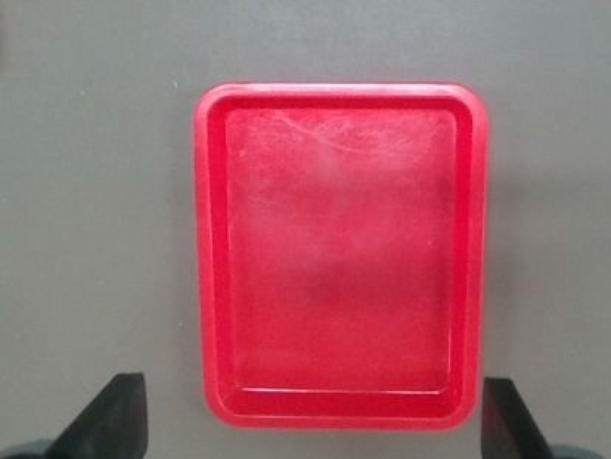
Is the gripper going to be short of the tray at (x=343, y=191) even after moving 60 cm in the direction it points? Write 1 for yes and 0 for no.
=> 0
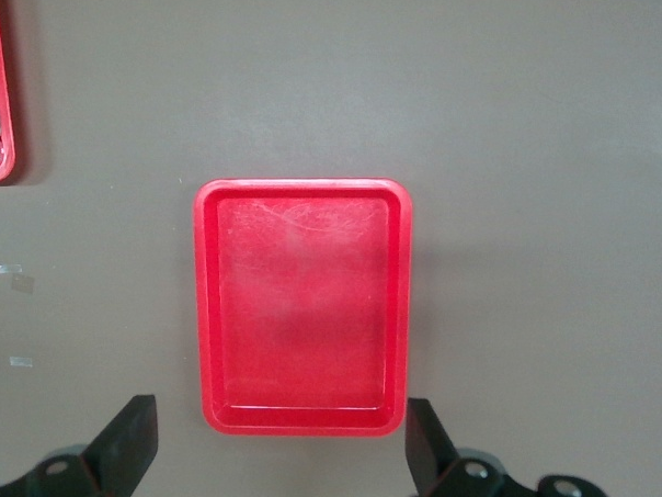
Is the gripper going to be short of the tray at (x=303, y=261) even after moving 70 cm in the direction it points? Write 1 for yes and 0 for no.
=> 0
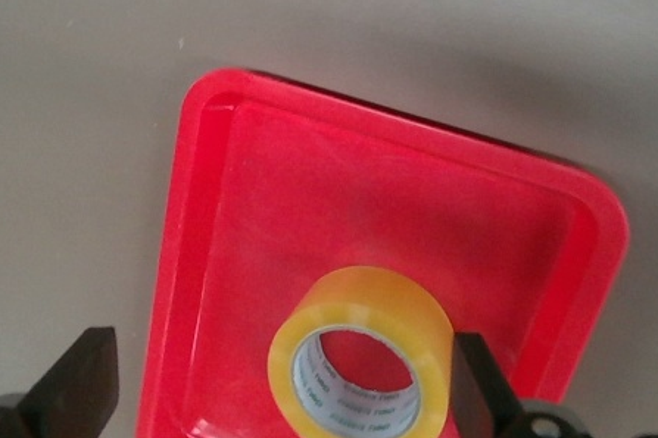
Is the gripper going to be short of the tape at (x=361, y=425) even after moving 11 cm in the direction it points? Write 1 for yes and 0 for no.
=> 1
